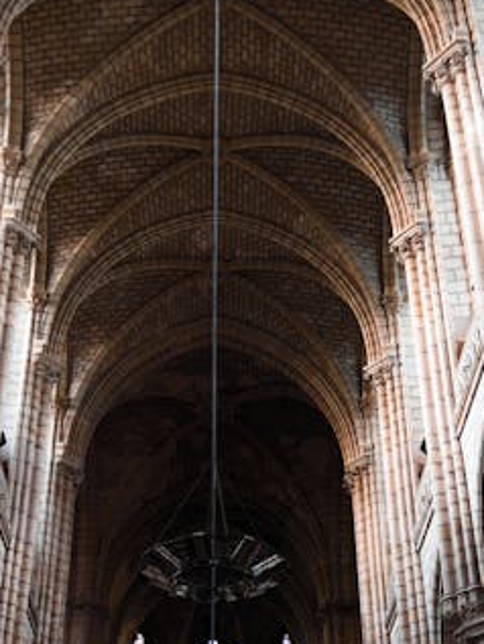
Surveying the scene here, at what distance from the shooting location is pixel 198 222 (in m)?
27.4

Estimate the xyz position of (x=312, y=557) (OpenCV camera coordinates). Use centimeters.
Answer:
(220, 738, 3602)

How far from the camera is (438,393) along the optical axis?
18.0 meters

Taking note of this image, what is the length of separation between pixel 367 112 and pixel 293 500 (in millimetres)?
16319

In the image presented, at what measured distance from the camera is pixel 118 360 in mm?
29684

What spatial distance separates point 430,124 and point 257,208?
5.89m

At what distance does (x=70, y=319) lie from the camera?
26.1 m

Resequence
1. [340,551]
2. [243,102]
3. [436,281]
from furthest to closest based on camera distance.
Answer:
[340,551], [243,102], [436,281]

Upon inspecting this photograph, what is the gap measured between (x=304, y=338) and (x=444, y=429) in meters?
12.4

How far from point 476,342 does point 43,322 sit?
438 inches

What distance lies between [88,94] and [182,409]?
13.7 m

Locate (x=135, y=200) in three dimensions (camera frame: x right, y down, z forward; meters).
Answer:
(-2.36, -2.66, 26.20)

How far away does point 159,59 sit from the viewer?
23.3 m

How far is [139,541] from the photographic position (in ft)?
121

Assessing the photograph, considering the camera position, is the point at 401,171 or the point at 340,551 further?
the point at 340,551

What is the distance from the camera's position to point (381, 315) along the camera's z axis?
83.7 feet

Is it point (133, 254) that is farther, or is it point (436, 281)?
point (133, 254)

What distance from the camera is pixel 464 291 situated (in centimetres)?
1896

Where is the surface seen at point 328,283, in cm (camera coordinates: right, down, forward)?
(201, -88, 2742)

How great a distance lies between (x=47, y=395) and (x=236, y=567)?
6112 millimetres

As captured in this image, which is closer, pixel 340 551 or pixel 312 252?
pixel 312 252

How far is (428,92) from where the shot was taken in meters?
22.4

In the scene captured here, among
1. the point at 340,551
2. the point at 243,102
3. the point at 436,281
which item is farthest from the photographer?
the point at 340,551
